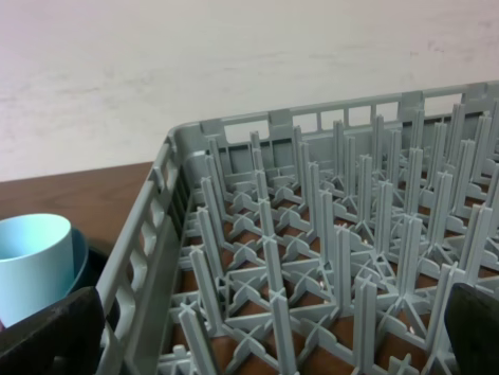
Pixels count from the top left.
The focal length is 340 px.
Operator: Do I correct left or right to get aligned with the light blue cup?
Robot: Left.
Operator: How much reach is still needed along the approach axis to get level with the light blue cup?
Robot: Around 13.7 cm forward.
